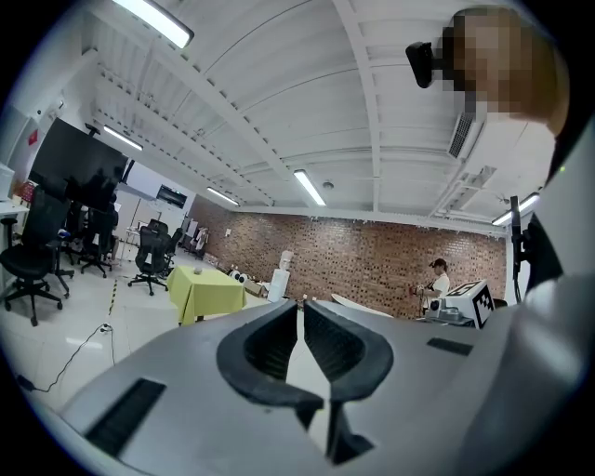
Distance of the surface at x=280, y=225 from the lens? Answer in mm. Close to 4227 mm.
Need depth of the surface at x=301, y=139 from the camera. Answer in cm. I'd estimate 191.6 cm.
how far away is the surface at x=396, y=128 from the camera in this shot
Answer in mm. It's about 1231 mm away.
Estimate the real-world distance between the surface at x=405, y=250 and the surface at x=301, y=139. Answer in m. About 2.924 m apart.
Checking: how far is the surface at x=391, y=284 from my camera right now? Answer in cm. Roughly 247.0 cm from the viewpoint.
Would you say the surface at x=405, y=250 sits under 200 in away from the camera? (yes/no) yes
